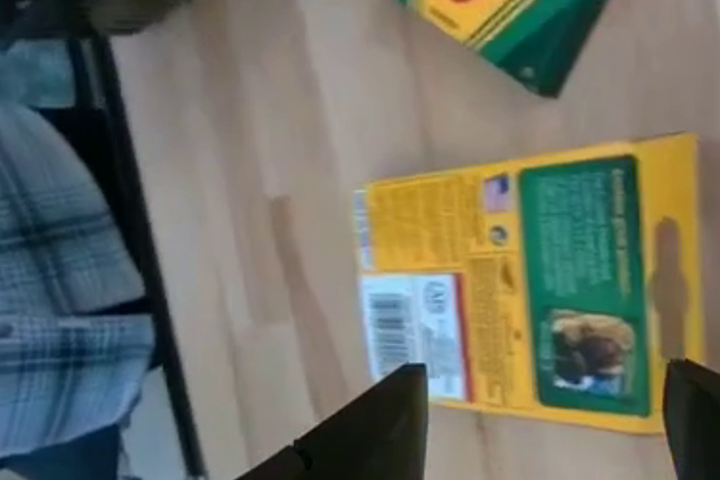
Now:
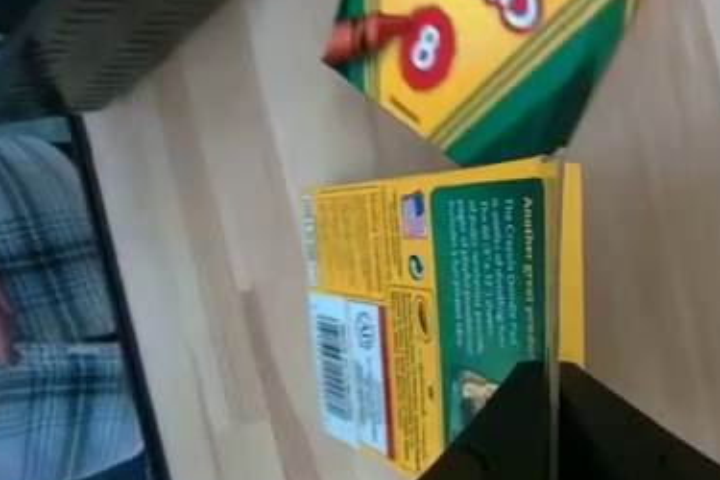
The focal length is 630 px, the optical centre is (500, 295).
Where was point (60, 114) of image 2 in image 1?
[92, 37]
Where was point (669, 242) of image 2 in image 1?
[665, 121]
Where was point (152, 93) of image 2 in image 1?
[187, 16]
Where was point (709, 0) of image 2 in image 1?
out of view
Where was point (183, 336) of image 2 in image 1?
[207, 247]
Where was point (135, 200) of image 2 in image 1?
[163, 121]
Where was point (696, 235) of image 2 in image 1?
[687, 113]
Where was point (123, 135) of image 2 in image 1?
[154, 59]
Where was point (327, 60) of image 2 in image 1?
out of view
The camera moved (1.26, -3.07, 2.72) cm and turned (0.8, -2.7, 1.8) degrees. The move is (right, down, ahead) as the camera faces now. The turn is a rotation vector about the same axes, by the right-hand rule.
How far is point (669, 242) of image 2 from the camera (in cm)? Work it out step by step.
In image 1: (665, 121)
Lens distortion: small
Without the rotation = (665, 121) rotated by (-0.8, 2.7, -1.8) degrees = (691, 123)
Shift in y = 123 - 242 = -119 px
Pixels from centre = 123 - 295 = -172 px
Depth = (focal length * move down - pixels from centre * move ahead) / shift = (630 * (-3.07) - (-172) * 2.72) / (-119) = (-1934.1 - (-467.84)) / (-119) = -1466.26 / (-119) = 12.3 cm
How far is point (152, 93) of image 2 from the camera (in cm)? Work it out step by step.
In image 1: (187, 16)
Lens distortion: small
Without the rotation = (187, 16) rotated by (-0.8, 2.7, -1.8) degrees = (217, 42)
Shift in x = 217 - 152 = 65 px
Pixels from centre = 217 - 500 = -283 px
Depth = (focal length * move right - pixels from centre * move ahead) / shift = (630 * 1.26 - (-283) * 2.72) / 65 = (793.8 - (-769.76)) / 65 = 1563.56 / 65 = 24.1 cm
